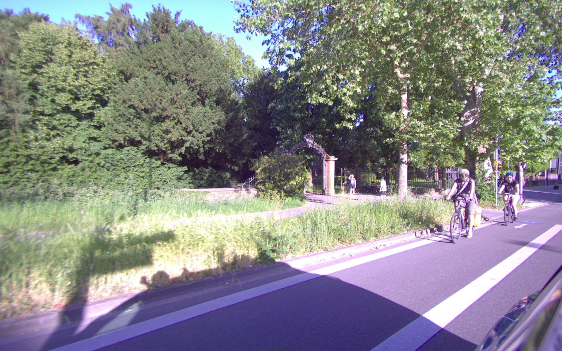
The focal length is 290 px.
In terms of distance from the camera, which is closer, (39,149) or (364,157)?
(39,149)

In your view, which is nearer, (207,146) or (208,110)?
(208,110)

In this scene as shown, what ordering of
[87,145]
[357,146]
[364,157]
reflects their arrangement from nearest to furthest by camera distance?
[87,145] < [357,146] < [364,157]

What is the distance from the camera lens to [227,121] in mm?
22931

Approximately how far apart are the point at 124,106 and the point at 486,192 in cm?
2426

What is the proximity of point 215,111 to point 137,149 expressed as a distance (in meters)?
6.60

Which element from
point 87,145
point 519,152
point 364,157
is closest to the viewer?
point 519,152

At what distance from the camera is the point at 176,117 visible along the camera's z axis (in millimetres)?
21109

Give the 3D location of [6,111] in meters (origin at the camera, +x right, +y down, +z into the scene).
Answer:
(-17.37, -3.74, 18.62)

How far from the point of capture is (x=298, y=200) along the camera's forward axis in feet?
59.0

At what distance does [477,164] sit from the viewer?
16.4 m

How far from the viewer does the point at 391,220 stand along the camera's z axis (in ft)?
27.4

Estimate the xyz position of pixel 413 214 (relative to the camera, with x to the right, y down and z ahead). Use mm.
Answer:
(4040, 1224, 8633)

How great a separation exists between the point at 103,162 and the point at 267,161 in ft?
37.2

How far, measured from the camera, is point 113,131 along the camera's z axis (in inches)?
808

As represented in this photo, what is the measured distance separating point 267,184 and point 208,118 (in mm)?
7335

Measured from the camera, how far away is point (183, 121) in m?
20.2

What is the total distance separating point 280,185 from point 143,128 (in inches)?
400

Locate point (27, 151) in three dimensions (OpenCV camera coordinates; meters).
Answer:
(-14.85, -1.19, 17.30)

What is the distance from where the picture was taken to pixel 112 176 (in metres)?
20.9

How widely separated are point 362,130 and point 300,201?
24511 millimetres

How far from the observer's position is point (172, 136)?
20.5 m

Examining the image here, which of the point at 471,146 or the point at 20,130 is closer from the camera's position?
the point at 471,146
